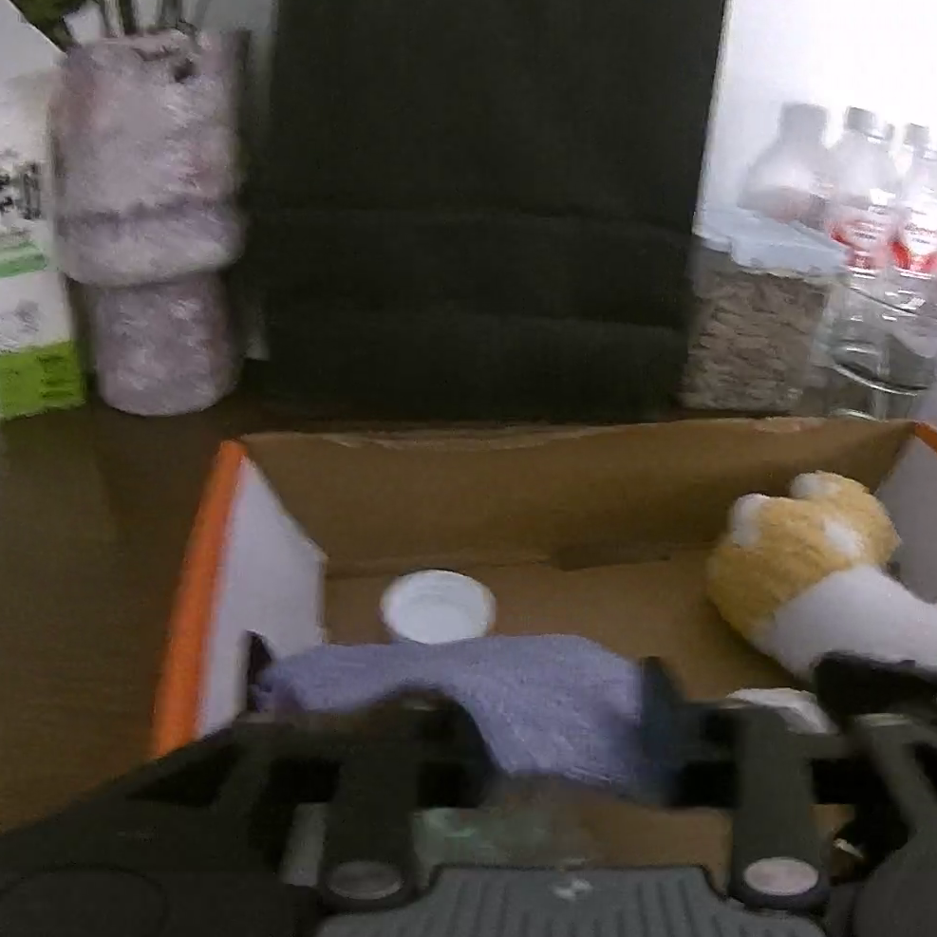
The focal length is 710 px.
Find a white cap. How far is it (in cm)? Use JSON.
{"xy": [438, 606], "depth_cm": 26.9}
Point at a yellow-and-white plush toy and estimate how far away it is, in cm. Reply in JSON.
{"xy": [819, 575], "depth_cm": 25.7}
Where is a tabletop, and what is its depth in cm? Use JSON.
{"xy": [12, 575], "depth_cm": 26.7}
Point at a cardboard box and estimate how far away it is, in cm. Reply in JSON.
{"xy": [582, 471], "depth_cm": 30.4}
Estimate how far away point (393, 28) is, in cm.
31.3
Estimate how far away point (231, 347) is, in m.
0.424
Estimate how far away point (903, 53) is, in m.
0.450
